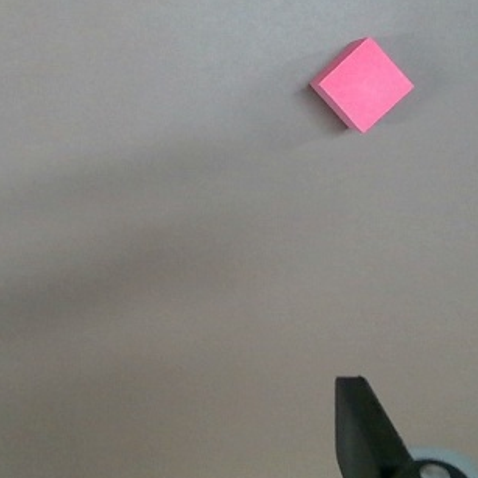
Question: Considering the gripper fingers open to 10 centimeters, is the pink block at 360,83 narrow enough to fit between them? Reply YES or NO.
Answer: YES

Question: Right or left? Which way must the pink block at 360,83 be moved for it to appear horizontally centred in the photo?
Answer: Left

